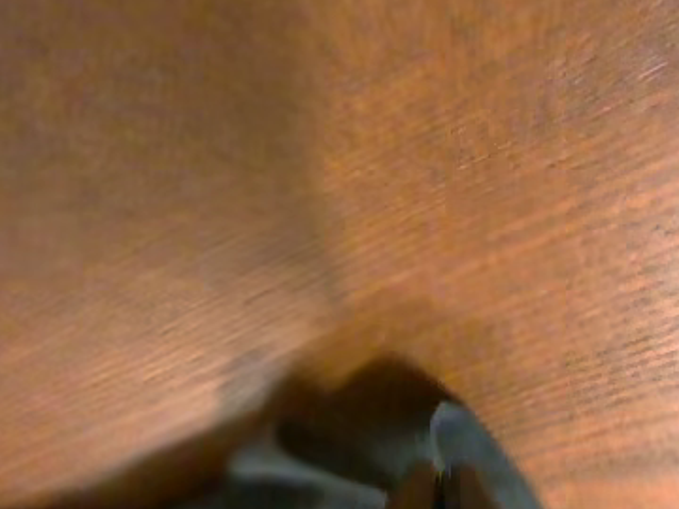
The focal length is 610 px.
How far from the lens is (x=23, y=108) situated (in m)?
0.136

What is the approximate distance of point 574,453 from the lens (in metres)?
0.131

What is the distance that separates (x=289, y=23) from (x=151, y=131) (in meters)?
0.036

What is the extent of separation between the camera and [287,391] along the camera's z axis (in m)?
0.144

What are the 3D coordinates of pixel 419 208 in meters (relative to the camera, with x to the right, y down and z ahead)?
(0.016, -0.009, 0.120)

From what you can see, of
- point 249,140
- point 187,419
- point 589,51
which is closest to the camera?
point 589,51

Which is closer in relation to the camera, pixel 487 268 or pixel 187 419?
pixel 487 268

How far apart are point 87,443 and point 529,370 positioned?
11.3cm

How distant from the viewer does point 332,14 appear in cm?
11.2

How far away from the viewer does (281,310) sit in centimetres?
13.7

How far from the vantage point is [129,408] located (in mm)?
158

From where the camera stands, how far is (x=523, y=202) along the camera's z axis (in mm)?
114

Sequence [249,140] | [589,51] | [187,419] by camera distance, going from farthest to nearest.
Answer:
[187,419], [249,140], [589,51]

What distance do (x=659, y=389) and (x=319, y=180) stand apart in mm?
83

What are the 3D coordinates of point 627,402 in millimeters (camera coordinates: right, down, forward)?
(62, 32, 123)

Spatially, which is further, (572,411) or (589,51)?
(572,411)

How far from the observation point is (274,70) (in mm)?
119

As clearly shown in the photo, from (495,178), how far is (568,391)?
0.050m

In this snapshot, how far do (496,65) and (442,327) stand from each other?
0.054m

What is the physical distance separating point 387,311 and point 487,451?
0.040 metres

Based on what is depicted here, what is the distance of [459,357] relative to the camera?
0.425 ft

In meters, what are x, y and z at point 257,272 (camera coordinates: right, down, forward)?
(-0.017, 0.004, 0.135)
